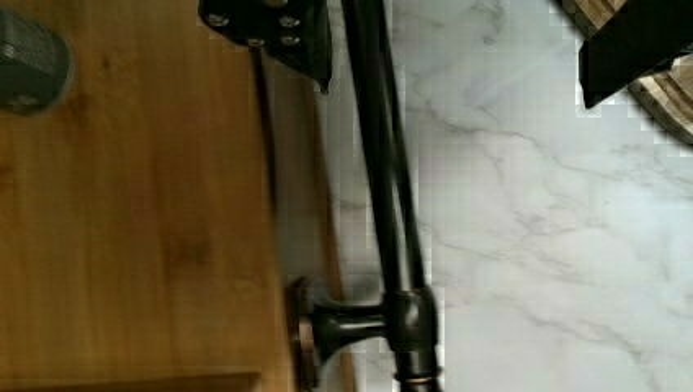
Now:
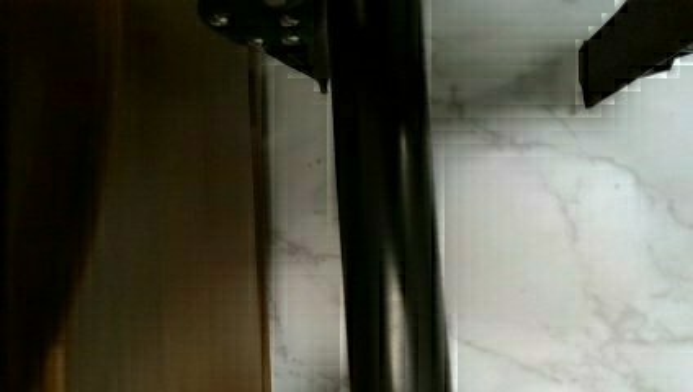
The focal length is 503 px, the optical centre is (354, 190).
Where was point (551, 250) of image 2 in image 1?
[490, 188]
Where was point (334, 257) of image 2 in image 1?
[366, 205]
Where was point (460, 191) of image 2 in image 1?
[436, 160]
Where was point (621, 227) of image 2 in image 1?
[528, 171]
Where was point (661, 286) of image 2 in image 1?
[552, 202]
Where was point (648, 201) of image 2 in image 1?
[541, 155]
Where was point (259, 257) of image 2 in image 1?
[325, 209]
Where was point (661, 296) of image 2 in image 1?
[552, 207]
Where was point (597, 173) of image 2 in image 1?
[512, 142]
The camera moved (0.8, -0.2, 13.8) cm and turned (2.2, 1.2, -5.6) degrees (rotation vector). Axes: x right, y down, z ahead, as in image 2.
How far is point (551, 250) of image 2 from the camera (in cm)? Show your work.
In image 1: (490, 188)
Lens distortion: small
Without the rotation = (490, 188) rotated by (-2.2, -1.2, 5.6) degrees = (478, 220)
Disparity in x = 478 - 551 = -73 px
Pixels from centre = 478 - 354 = 124 px
Depth = (focal length · move right - pixels from centre · move ahead) / disparity = (503 · 0.8 - 124 · 13.8) / (-73) = (402.4 - 1711.2) / (-73) = -1308.8 / (-73) = 17.9 cm
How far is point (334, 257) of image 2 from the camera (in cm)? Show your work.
In image 1: (366, 205)
Lens distortion: small
Without the rotation = (366, 205) rotated by (-2.2, -1.2, 5.6) degrees = (353, 225)
Disparity in y = 225 - 257 = -32 px
Pixels from centre = 225 - 190 = 35 px
Depth = (focal length · move down - pixels from centre · move ahead) / disparity = (503 · (-0.2) - 35 · 13.8) / (-32) = (-100.6 - 483) / (-32) = -583.6 / (-32) = 18.2 cm
